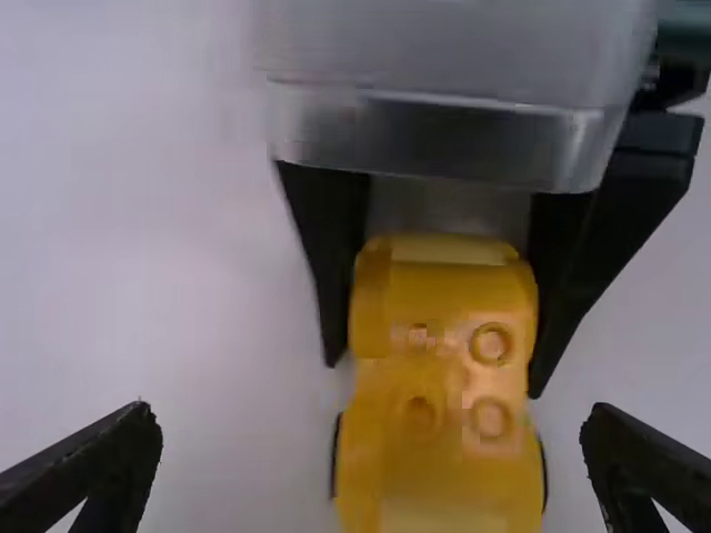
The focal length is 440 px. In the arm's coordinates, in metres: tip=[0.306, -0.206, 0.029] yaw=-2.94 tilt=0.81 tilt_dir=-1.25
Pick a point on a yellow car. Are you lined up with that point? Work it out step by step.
Yellow car: pixel (444, 389)
Spot straight below the gripper: (379, 427)
Offset right in the image ≈ 0.018 m
Offset up in the image ≈ 0.011 m
Image right, in the arm's axes = (cos(yaw), sin(yaw)) = (cos(-2.94), sin(-2.94)) = (-0.980, -0.200)
Image up, in the arm's axes = (-sin(yaw), cos(yaw)) = (0.200, -0.980)
Move = offset right × image right + offset up × image up = 0.018 × (-0.980, -0.200) + 0.011 × (0.200, -0.980) = (-0.015, -0.014) m
Target = tip + move = (0.306, -0.206) + (-0.015, -0.014) = (0.291, -0.220) m
Distance to move = √((-0.015)² + (-0.014)²) = 0.021 m
Lined up (within 0.02 m)? 0.021 ≥ 0.02, so no
